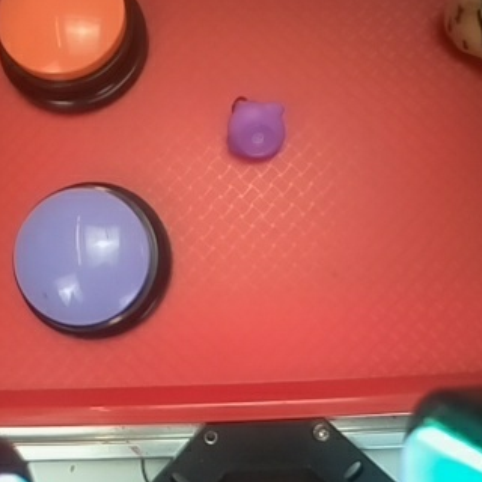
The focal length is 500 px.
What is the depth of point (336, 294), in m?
0.285
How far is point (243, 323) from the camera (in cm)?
28.3
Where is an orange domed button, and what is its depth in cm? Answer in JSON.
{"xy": [62, 18], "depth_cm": 25.6}
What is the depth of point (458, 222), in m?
0.289
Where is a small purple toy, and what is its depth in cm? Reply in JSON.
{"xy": [256, 128], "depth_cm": 26.5}
